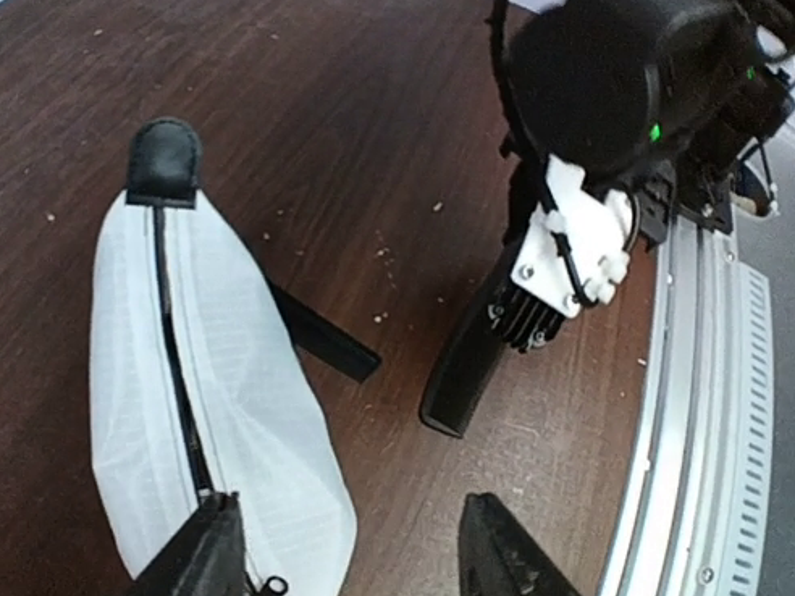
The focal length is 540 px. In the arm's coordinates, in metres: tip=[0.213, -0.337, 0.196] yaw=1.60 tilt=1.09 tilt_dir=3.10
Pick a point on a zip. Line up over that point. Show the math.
Zip: at (273, 587)
Going straight down, the gripper lands at: (315, 559)
Error right in the image ≈ -0.015 m
Error up in the image ≈ -0.012 m
Image right, in the arm's axes = (cos(yaw), sin(yaw)) = (cos(1.60), sin(1.60)) = (-0.029, 1.000)
Image up, in the arm's axes = (-sin(yaw), cos(yaw)) = (-1.000, -0.029)
Move = error right × image right + error up × image up = -0.015 × (-0.029, 1.000) + (-0.012) × (-1.000, -0.029) = (0.012, -0.015) m
Target = tip + move = (0.213, -0.337) + (0.012, -0.015) = (0.225, -0.352) m
Distance to move = √(0.012² + (-0.015)²) = 0.019 m
Already lined up (within 0.02 m)? 0.019 < 0.02, so yes
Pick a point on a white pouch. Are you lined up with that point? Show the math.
White pouch: at (201, 396)
Going straight down, the gripper lands at: (315, 559)
Error right in the image ≈ -0.047 m
Error up in the image ≈ 0.060 m
Image right, in the arm's axes = (cos(yaw), sin(yaw)) = (cos(1.60), sin(1.60)) = (-0.029, 1.000)
Image up, in the arm's axes = (-sin(yaw), cos(yaw)) = (-1.000, -0.029)
Move = error right × image right + error up × image up = -0.047 × (-0.029, 1.000) + 0.060 × (-1.000, -0.029) = (-0.059, -0.049) m
Target = tip + move = (0.213, -0.337) + (-0.059, -0.049) = (0.154, -0.386) m
Distance to move = √((-0.059)² + (-0.049)²) = 0.077 m
Lined up (within 0.02 m)? 0.077 ≥ 0.02, so no
